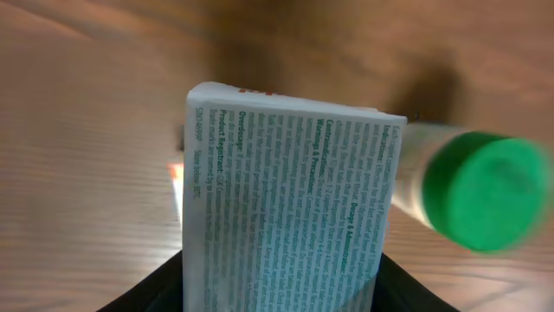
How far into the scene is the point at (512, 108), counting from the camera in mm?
Along the camera's viewing axis, the point at (512, 108) is 248 mm out.
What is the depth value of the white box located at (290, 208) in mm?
From the lens, the white box located at (290, 208) is about 65 mm away.
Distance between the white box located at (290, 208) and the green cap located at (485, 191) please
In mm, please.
Straight-line distance, the white box located at (290, 208) to the green cap located at (485, 191): 150 mm.
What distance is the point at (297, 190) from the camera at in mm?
In this image, the depth of the point at (297, 190) is roughly 64 mm.
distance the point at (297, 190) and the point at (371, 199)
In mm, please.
Taking depth into account, the point at (297, 190) and the point at (371, 199) are 18 mm apart.
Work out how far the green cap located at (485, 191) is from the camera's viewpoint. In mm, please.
The green cap located at (485, 191) sits 160 mm from the camera.
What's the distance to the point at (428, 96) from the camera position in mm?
The distance between the camera and the point at (428, 96) comes out to 230 mm.
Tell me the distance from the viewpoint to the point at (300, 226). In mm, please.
In this image, the depth of the point at (300, 226) is roughly 66 mm.
